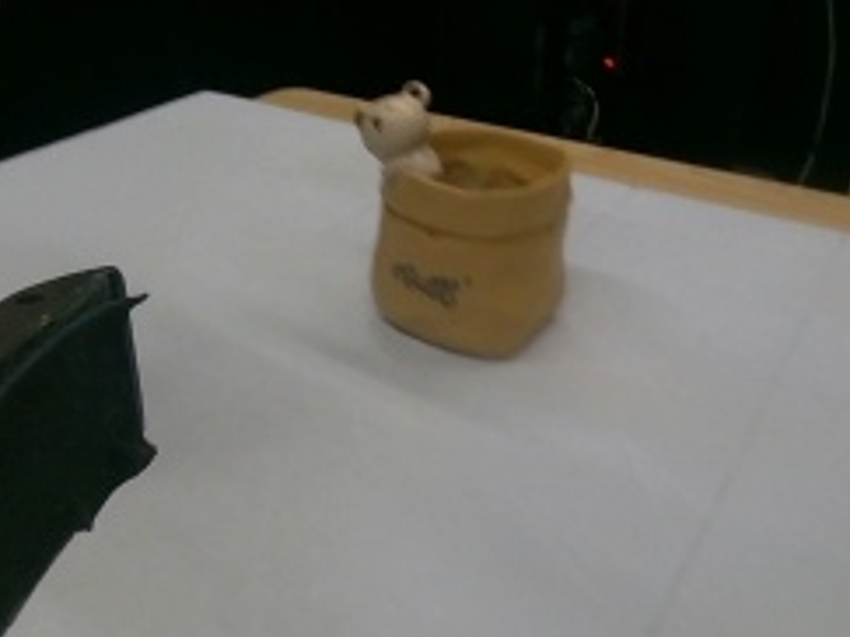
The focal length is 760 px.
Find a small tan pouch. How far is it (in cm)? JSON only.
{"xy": [470, 246], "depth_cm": 29.4}
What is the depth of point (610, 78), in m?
2.06
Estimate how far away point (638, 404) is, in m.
0.29
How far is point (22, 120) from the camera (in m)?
1.24
